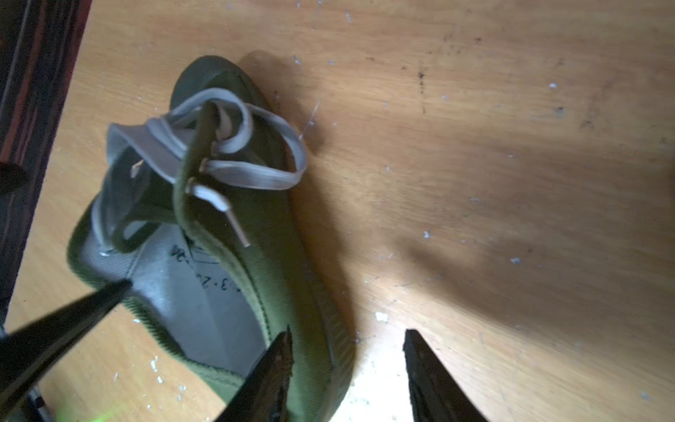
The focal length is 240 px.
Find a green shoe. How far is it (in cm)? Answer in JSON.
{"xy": [186, 226], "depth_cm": 11.4}
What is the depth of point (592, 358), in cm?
11.1
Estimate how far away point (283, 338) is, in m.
0.09
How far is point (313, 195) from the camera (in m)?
0.18
